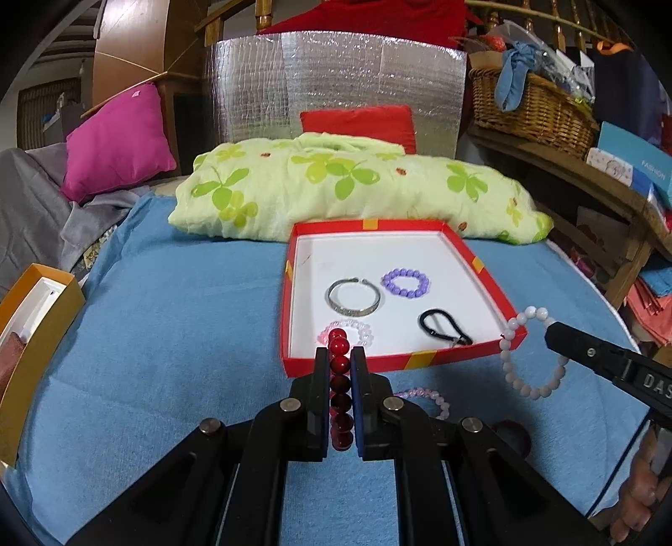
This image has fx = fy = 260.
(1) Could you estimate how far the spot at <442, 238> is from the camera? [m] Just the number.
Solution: 0.429
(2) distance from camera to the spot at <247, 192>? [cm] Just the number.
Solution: 37.9
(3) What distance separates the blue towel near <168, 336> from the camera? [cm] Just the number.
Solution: 25.8
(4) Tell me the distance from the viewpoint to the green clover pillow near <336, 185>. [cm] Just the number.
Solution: 39.0
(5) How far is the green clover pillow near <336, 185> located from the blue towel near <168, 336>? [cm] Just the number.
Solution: 32.7
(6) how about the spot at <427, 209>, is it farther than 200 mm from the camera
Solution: Yep
